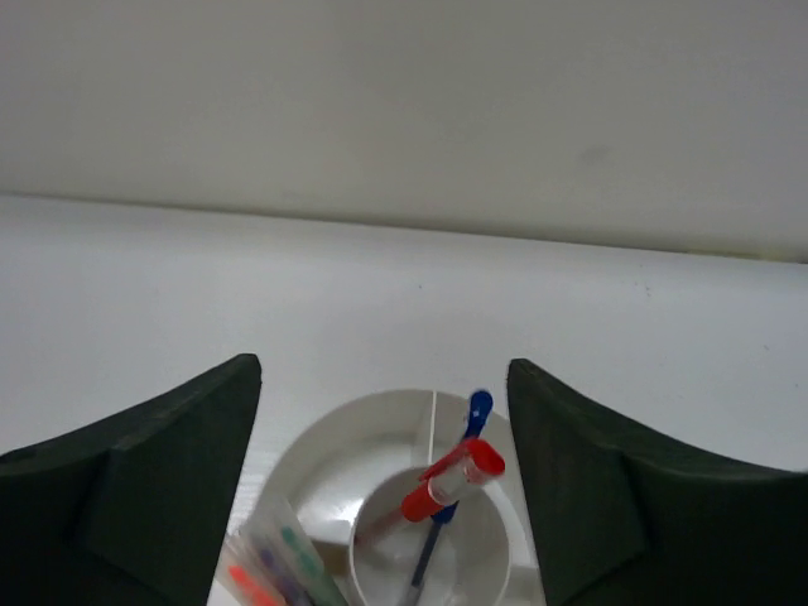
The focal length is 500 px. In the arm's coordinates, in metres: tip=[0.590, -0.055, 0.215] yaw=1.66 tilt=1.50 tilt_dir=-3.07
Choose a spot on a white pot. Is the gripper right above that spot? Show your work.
White pot: pixel (331, 445)
Spot straight below the gripper: (356, 482)
Offset right in the image: about -0.013 m
Offset up in the image: about 0.011 m
Image right, in the arm's axes = (cos(yaw), sin(yaw)) = (cos(1.66), sin(1.66)) = (-0.089, 0.996)
Image up, in the arm's axes = (-sin(yaw), cos(yaw)) = (-0.996, -0.089)
Move = offset right * image right + offset up * image up = -0.013 * (-0.089, 0.996) + 0.011 * (-0.996, -0.089) = (-0.010, -0.014) m
New position = tip + move = (0.590, -0.055) + (-0.010, -0.014) = (0.580, -0.069) m
Length of the move = sqrt((-0.010)^2 + (-0.014)^2) = 0.017 m
Lined up (within 0.02 m)? 0.017 < 0.02, so yes
